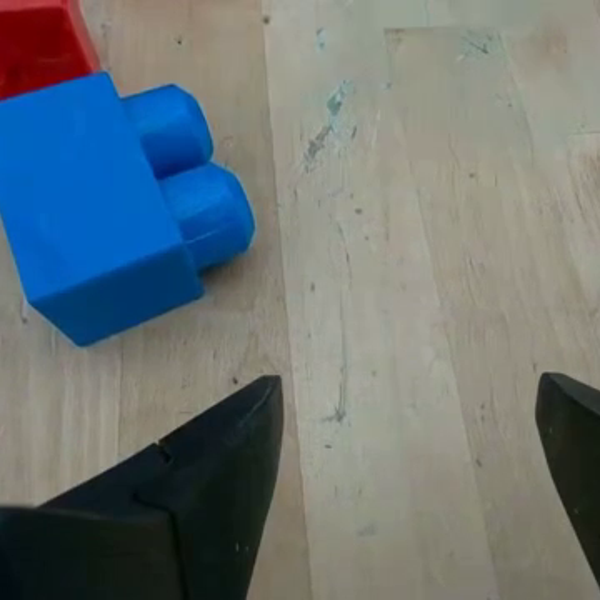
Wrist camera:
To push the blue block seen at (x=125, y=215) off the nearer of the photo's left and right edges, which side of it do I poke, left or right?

right

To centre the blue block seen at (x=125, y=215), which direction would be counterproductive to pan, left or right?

right

